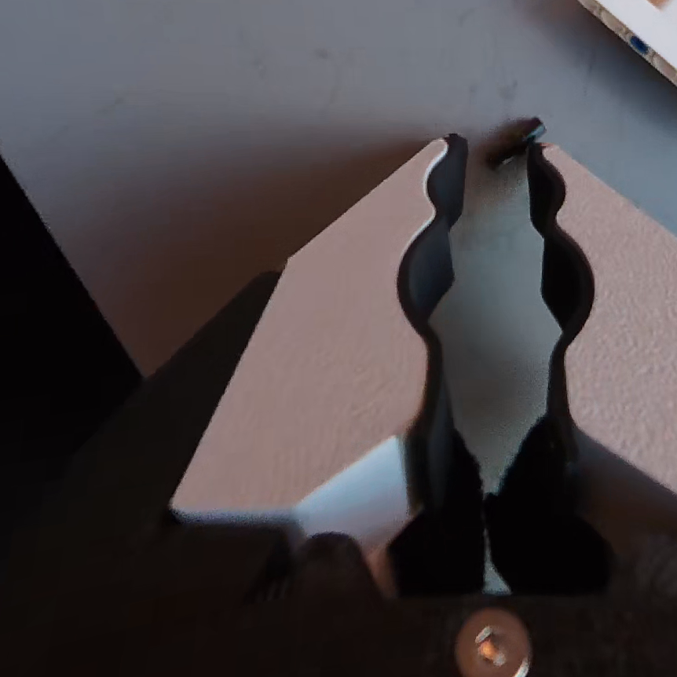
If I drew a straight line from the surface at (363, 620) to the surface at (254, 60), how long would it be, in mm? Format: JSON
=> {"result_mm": 139}
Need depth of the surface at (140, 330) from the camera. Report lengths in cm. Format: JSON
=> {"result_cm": 17.2}
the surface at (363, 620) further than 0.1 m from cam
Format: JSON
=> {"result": false}
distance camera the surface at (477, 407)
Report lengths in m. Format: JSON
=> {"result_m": 0.152}
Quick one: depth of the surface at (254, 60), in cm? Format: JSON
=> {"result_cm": 15.9}
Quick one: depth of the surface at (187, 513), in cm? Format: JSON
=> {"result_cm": 7.4}
